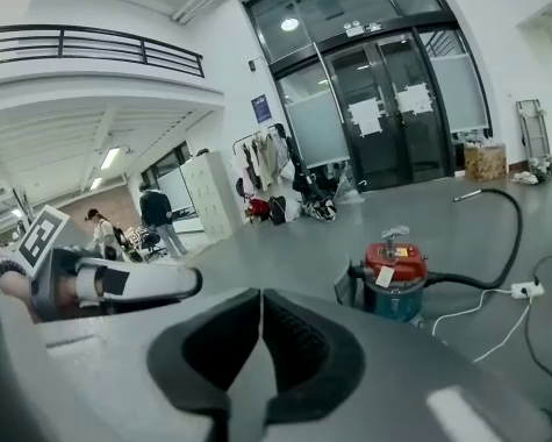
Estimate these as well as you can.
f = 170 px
If you measured straight from the surface at column 279, row 269 to the surface at column 227, row 95 with a ruler, what would you get?
[a] 3.23 metres
[b] 6.50 metres
a
How much distance separates the camera from the surface at column 356, row 227?
[a] 1.16 metres
[b] 1.94 metres
b
Estimate how far the surface at column 113, row 218 lies from the surface at column 307, row 122 in the physical scene.
[a] 3.43 metres
[b] 7.14 metres
[c] 0.79 metres
[d] 1.65 metres
b
